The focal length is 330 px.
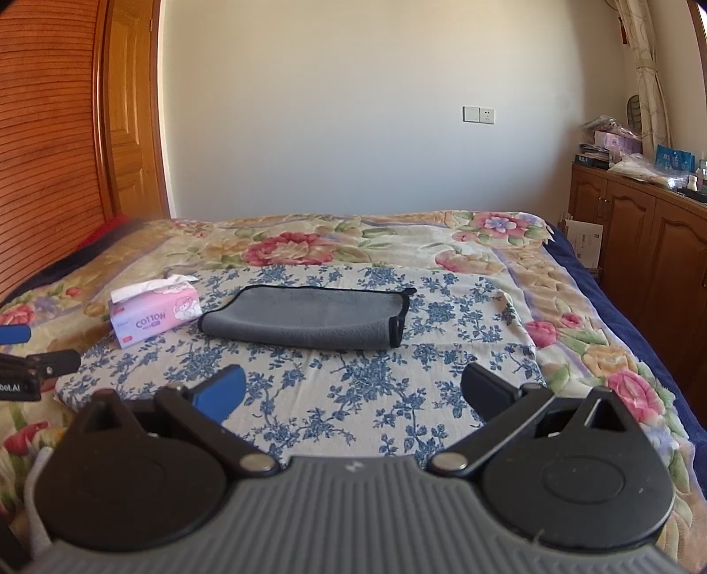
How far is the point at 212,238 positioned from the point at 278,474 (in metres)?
1.039

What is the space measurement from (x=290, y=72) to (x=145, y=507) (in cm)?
191.5

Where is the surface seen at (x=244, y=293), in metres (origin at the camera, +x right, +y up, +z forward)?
(-0.196, -0.007, 0.559)

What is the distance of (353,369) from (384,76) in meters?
1.608

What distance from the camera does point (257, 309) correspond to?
0.510 metres

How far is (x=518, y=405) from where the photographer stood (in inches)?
2.96

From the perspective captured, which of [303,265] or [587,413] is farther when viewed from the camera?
[303,265]

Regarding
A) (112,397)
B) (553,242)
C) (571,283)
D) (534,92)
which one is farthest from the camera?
(534,92)

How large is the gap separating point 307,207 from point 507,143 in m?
1.172

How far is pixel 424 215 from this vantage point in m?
1.010

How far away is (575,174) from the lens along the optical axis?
144.1cm

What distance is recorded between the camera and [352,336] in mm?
402

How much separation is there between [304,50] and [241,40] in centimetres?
40.5

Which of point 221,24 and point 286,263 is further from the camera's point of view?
point 221,24

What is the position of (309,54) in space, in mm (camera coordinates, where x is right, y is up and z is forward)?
(-245, 1262, 1423)

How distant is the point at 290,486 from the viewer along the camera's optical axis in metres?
0.049

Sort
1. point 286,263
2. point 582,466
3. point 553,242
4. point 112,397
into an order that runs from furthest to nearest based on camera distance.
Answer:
point 553,242
point 286,263
point 112,397
point 582,466

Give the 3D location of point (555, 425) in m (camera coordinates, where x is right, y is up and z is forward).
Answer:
(0.056, -0.038, 0.074)

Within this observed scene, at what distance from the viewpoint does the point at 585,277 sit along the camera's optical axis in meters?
0.654

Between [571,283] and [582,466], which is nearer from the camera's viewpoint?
[582,466]

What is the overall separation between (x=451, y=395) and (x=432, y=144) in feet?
5.065

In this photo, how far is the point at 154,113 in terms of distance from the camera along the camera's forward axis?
61.40 inches

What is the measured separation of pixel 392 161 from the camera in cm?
164.0
